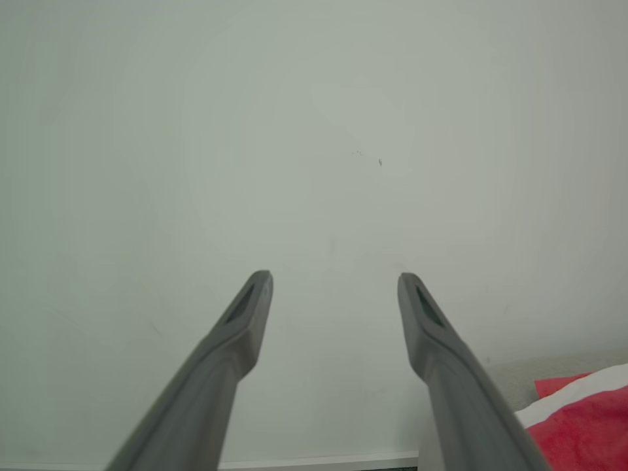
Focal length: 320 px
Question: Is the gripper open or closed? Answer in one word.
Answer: Open

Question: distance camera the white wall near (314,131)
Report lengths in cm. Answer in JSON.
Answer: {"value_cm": 45.6}

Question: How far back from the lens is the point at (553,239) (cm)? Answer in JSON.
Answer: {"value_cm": 44.3}

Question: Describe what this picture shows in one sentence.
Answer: Two grey gripper fingers point toward a plain pale wall, with some red and white fabric on a greyish surface in the lower right corner.

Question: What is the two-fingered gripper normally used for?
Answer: Grasping and holding objects

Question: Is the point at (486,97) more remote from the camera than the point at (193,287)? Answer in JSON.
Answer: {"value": false}

